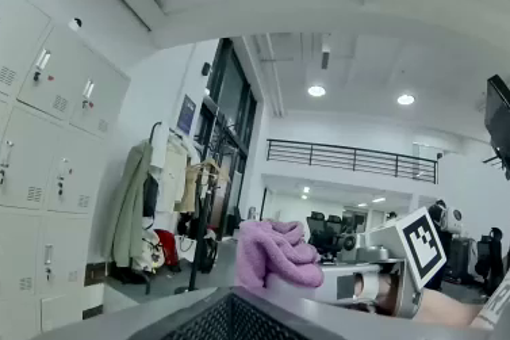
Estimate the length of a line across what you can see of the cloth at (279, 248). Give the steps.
Real span ≈ 4.4 cm
Edges: (279, 275), (280, 222)
Span in the image = √((280 - 279)² + (275 - 222)²) = 53 px
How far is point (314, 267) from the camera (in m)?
0.150
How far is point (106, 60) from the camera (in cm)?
97.7
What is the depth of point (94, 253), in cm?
153.1
